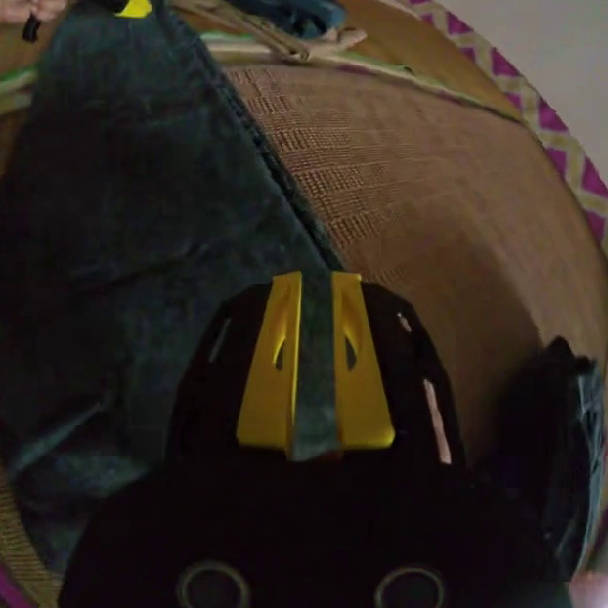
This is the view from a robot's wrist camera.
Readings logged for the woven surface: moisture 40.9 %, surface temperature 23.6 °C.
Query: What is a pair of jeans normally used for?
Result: Wearing on the legs
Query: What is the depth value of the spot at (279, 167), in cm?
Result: Close to 33.1 centimetres.
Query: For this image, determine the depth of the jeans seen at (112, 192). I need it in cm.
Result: It's roughly 24.0 centimetres from the lens.
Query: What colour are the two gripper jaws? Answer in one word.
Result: Yellow
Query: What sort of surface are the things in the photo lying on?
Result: They are on a round, brown woven surface with a patterned purple and cream border.
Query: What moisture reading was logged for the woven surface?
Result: 40.9 %
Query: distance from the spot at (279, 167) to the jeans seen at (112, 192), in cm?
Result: It's about 20.3 centimetres.
